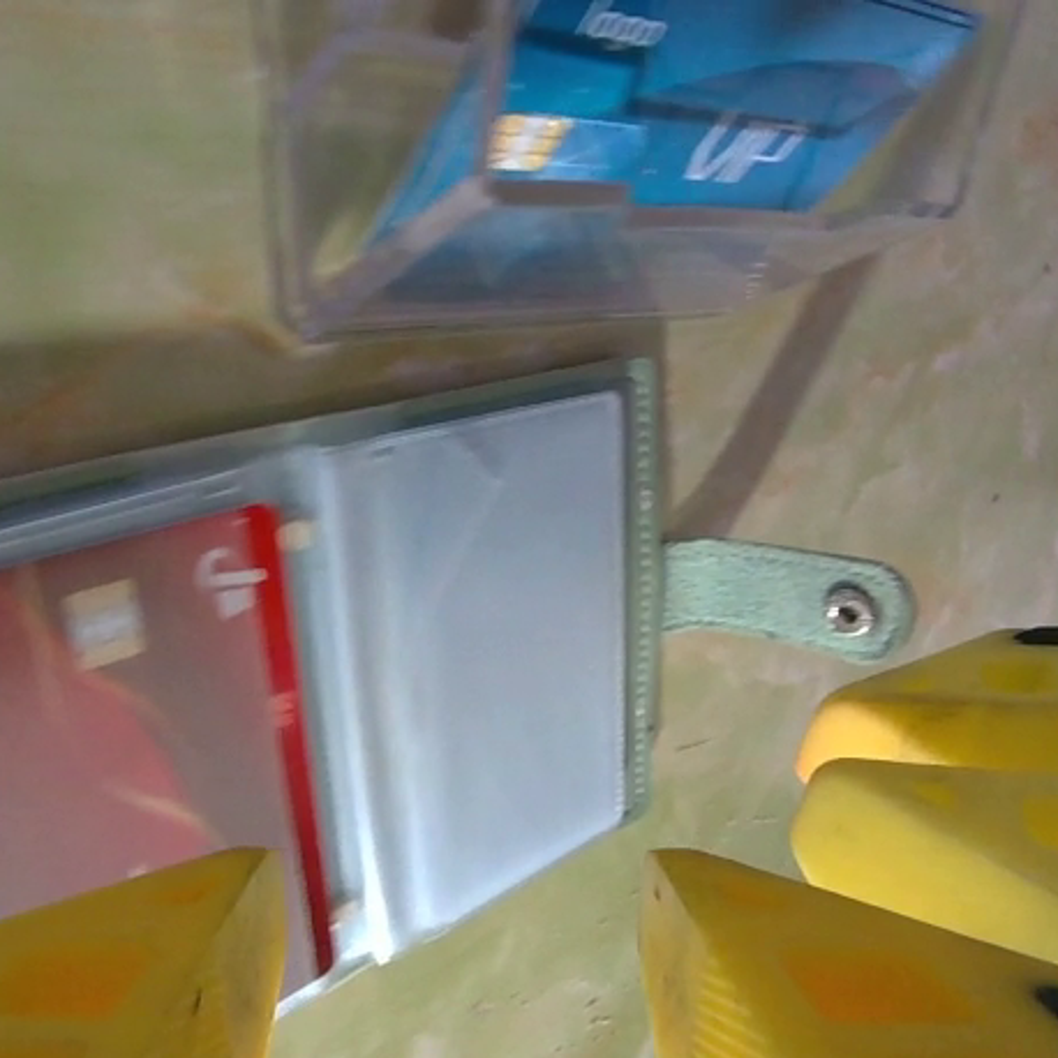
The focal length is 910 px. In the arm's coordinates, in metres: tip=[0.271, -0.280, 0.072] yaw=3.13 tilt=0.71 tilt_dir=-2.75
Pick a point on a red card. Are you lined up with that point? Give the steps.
Red card: pixel (93, 705)
Going straight down, the gripper lands at: (254, 687)
Offset right in the image: about -0.023 m
Offset up in the image: about 0.003 m
Image right, in the arm's axes = (cos(yaw), sin(yaw)) = (cos(3.13), sin(3.13)) = (-1.000, 0.012)
Image up, in the arm's axes = (-sin(yaw), cos(yaw)) = (-0.012, -1.000)
Move = offset right * image right + offset up * image up = -0.023 * (-1.000, 0.012) + 0.003 * (-0.012, -1.000) = (0.023, -0.003) m
Goal = tip + move = (0.271, -0.280) + (0.023, -0.003) = (0.294, -0.283) m
Length of the move = sqrt(0.023^2 + (-0.003)^2) = 0.023 m
Lined up (within 0.02 m)? 0.023 >= 0.02, so no
